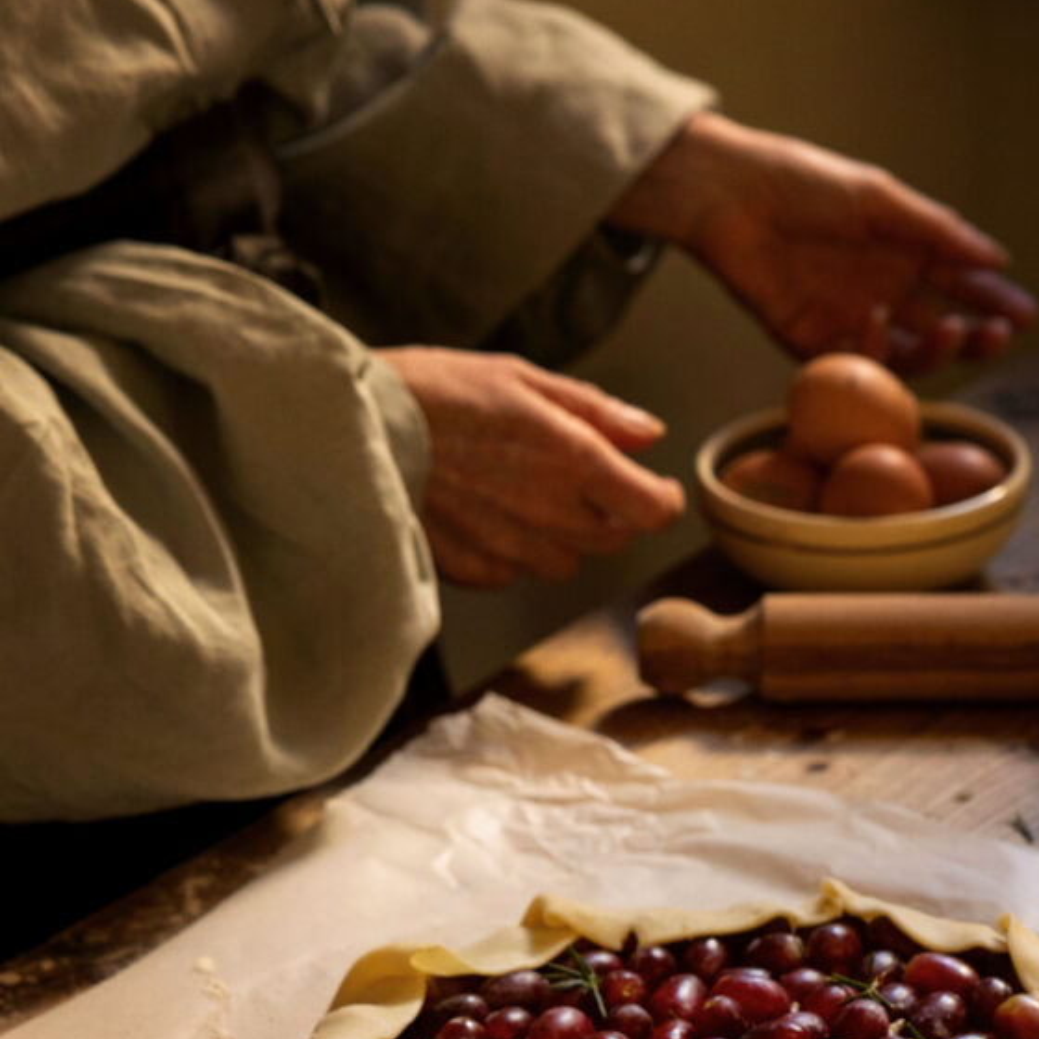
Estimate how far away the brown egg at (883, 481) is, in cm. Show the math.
Edge pixels: (822, 488), (932, 488)
Physical size ≈ 4.4 cm
Size in the image = 932 - 822 = 110 px
Focal length ≈ 4200 px
Distance from the camera = focal length × physical size / size in the image = 4200 × 4.4 / 110 = 168.0 cm
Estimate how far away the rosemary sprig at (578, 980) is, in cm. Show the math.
Edge pixels: (543, 967), (611, 967)
Physical size ≈ 2.4 cm
Size in the image = 611 - 543 = 68 px
Distance from the camera = focal length × physical size / size in the image = 4200 × 2.4 / 68 = 148.2 cm
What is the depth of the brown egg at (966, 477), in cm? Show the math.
Edge pixels: (925, 472), (1005, 473)
Physical size ≈ 3.2 cm
Size in the image = √((1005 - 925)² + (473 - 472)²) = 80 px
Distance from the camera = focal length × physical size / size in the image = 4200 × 3.2 / 80 = 168.0 cm
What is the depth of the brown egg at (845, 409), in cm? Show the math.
Edge pixels: (785, 413), (921, 413)
Physical size ≈ 5.5 cm
Size in the image = 921 - 785 = 136 px
Distance from the camera = focal length × physical size / size in the image = 4200 × 5.5 / 136 = 169.9 cm
